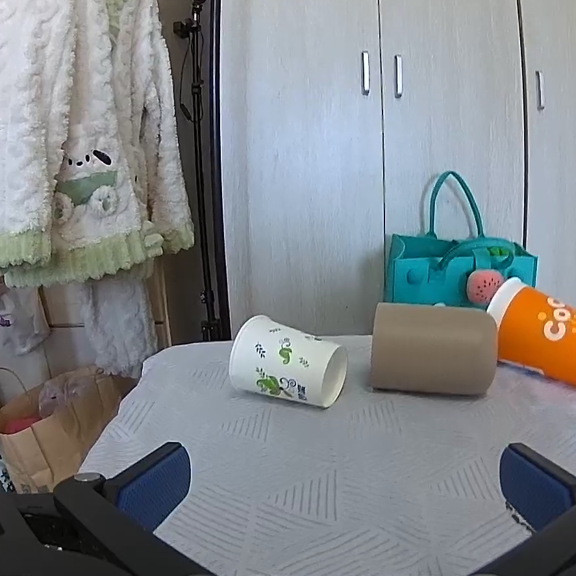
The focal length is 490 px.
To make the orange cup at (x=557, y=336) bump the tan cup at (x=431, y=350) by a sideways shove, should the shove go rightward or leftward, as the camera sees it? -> leftward
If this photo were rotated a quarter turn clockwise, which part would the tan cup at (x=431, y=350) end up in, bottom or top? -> bottom
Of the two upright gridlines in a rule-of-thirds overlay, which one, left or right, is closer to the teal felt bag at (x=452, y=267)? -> right
